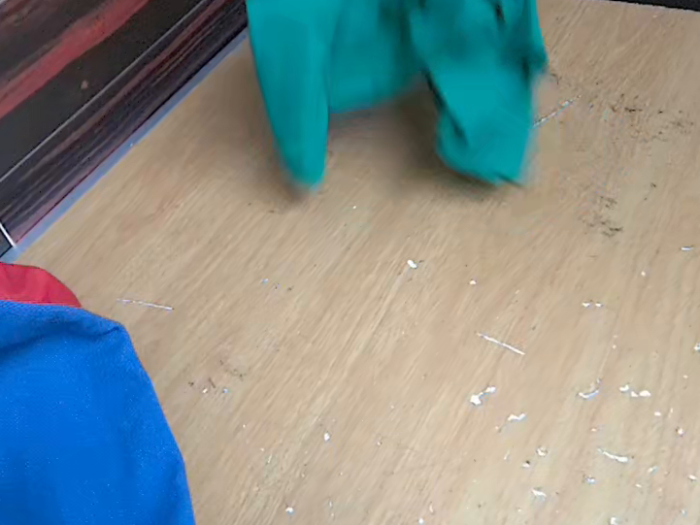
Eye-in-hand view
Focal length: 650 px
whether point [662, 425] is farther from the viewer than point [161, 129]
Yes or no?
Answer:
no
whether point [514, 441] is farther from the viewer than point [366, 231]
Yes or no?
Answer:
no
whether point [183, 83] is farther from the viewer than point [372, 379]
Yes or no?
Answer:
yes
Point [674, 497] is how far from the camera?
Answer:
~340 millimetres
I need the actual distance from point [674, 497] to point [183, 83], not the on-screen one.
Answer:
~541 millimetres
How much is the distance from point [662, 425] to point [366, 231]?
Answer:
~223 millimetres
